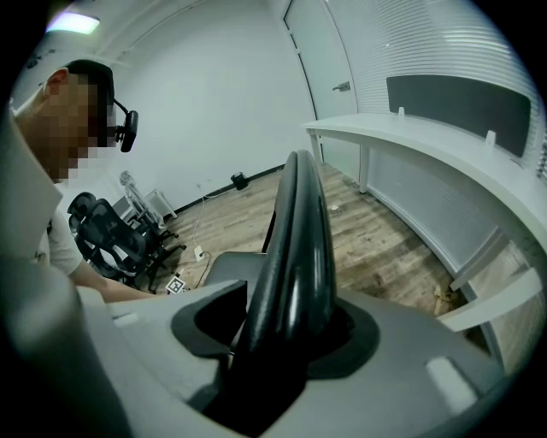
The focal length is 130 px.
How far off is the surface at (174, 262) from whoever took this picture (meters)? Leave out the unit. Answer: 1.27
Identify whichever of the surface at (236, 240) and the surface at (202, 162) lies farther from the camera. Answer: surface at (202, 162)
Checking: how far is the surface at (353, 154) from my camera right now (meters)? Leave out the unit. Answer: 1.20
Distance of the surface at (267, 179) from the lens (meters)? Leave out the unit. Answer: 2.13
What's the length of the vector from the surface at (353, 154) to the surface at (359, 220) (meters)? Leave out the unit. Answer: 0.76
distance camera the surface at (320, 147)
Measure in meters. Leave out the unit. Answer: 1.86
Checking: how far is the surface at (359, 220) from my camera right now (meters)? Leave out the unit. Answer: 0.97
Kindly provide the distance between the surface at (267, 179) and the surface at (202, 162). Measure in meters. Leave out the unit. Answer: 1.15
